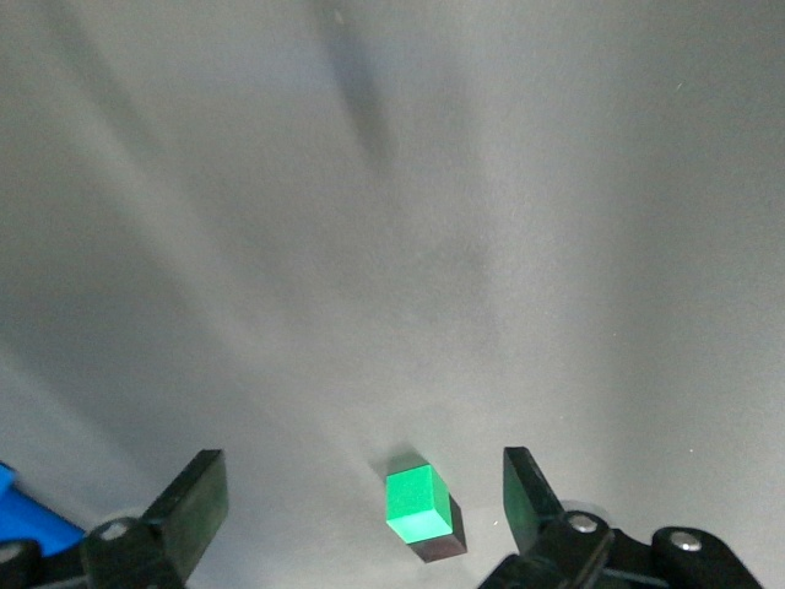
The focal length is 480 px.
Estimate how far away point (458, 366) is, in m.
0.277
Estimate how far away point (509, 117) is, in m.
0.192
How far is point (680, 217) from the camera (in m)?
0.222
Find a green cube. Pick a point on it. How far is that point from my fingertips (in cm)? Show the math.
Where the fingertips would meet: pixel (366, 479), depth ≈ 16.4 cm
Green cube: pixel (418, 496), depth ≈ 31.9 cm
Ahead = object depth - fingertip depth = 31.9 - 16.4 = 15.5 cm
Right of the fingertips ≈ 2.5 cm
Down from the fingertips ≈ 7.0 cm
Total distance = sqrt(ahead^2 + right^2 + down^2) = sqrt(15.5^2 + 2.5^2 + 7.0^2) = 17.2 cm
